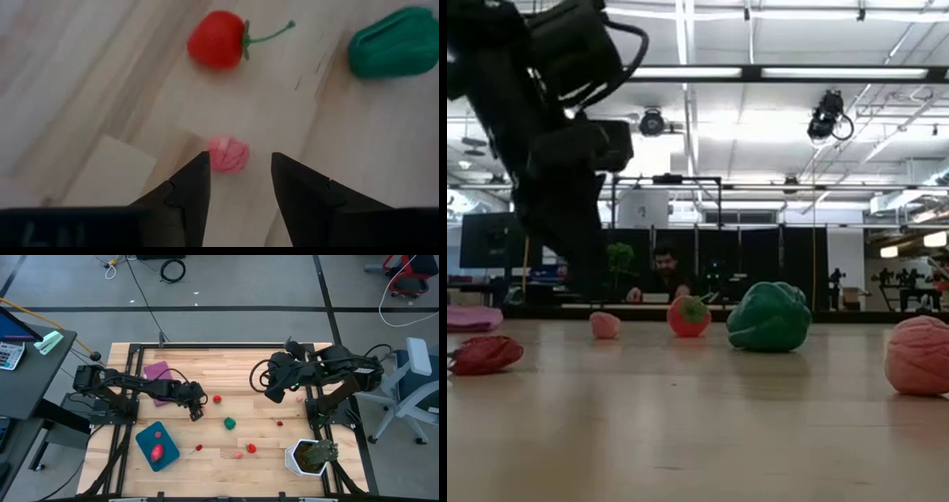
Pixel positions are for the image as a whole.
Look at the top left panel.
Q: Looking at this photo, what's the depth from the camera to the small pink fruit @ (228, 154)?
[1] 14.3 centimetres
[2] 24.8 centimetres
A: 1
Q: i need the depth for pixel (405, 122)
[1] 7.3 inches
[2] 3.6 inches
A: 1
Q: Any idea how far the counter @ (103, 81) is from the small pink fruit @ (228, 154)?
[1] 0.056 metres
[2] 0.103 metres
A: 2
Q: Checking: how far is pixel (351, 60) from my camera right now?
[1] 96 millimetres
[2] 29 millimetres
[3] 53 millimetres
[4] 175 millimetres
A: 4
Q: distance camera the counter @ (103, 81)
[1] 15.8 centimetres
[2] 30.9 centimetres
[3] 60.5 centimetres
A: 1
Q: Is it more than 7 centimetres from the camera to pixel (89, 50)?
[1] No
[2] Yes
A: 2
